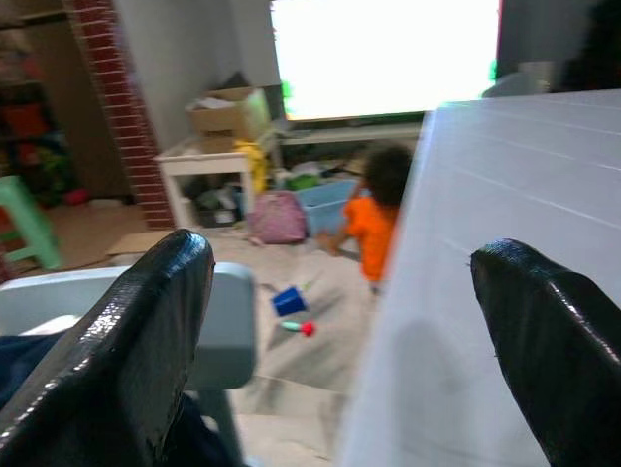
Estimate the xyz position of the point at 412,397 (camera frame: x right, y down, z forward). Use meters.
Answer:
(0.044, 0.070, 0.170)

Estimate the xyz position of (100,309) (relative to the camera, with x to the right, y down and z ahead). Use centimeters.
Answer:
(-3.4, 1.2, 6.4)

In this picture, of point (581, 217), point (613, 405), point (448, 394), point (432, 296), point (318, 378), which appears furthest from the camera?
point (318, 378)

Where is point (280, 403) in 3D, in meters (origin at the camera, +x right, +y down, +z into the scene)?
(-0.071, 0.408, 0.956)

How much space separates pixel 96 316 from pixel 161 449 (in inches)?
1.00

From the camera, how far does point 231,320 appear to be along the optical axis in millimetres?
459

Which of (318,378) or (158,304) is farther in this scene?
(318,378)

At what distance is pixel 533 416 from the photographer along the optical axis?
7.8 centimetres

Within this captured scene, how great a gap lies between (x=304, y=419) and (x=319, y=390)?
7.9cm

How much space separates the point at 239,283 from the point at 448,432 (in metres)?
0.320

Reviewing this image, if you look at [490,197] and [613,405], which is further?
[490,197]

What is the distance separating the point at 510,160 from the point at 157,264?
458mm

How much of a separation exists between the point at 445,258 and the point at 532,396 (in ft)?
0.664

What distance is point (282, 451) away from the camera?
34.19 inches

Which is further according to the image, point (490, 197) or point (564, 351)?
point (490, 197)

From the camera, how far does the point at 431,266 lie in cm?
26.5

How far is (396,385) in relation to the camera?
0.580 ft

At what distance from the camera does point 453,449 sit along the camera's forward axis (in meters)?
0.147

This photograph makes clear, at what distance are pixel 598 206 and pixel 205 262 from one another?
34.9 centimetres

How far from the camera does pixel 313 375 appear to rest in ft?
3.297

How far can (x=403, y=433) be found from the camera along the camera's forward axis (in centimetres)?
15.5

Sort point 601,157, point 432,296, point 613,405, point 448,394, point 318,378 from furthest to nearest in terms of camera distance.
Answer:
point 318,378
point 601,157
point 432,296
point 448,394
point 613,405

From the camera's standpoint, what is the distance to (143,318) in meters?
0.065
